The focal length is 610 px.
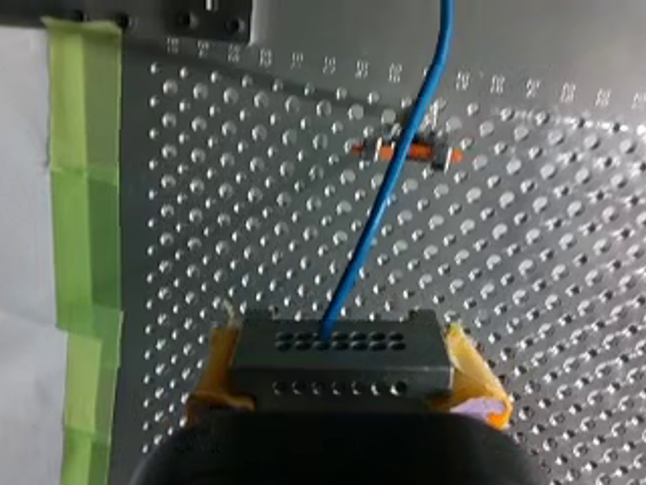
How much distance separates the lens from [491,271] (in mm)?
387

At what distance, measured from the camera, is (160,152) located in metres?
0.406

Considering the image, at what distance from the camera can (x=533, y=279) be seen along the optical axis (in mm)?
384

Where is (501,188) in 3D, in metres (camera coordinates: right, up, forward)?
(0.109, 0.033, 0.372)

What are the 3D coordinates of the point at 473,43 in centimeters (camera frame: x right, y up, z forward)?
(8.7, 11.5, 35.4)

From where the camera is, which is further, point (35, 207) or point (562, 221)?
point (35, 207)

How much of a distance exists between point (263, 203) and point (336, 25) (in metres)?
0.119

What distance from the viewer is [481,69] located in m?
0.357

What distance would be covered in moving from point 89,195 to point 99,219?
0.018m

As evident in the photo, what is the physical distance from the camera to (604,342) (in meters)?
0.387

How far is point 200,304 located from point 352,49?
0.657ft

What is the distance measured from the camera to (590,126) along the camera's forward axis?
35.4 centimetres

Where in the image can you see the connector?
[340, 342]

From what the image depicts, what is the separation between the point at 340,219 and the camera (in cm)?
39.5

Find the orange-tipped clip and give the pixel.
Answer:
[418,152]

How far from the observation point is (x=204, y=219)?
413mm

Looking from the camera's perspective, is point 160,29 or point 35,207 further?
point 35,207

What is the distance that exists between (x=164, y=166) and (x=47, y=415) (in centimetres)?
23.2

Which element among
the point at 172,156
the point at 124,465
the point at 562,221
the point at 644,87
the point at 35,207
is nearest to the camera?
the point at 644,87
